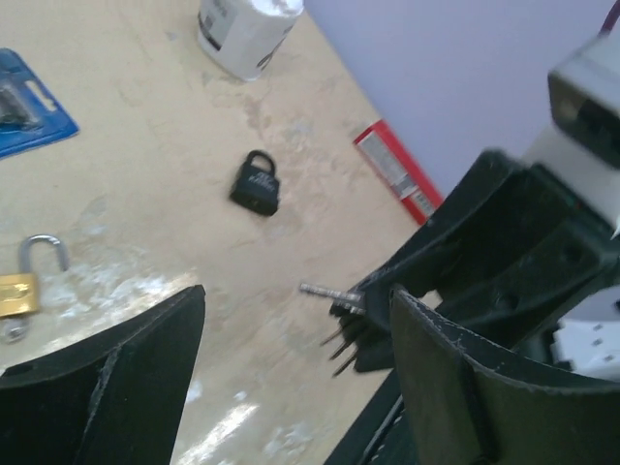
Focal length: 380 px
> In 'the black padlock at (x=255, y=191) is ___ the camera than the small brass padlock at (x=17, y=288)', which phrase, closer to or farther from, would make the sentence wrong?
closer to
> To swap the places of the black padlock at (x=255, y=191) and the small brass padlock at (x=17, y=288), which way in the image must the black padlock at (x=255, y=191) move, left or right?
left
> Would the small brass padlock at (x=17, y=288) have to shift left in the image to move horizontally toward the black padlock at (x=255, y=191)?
no
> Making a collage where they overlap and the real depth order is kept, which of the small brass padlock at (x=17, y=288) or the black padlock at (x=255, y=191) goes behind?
the black padlock
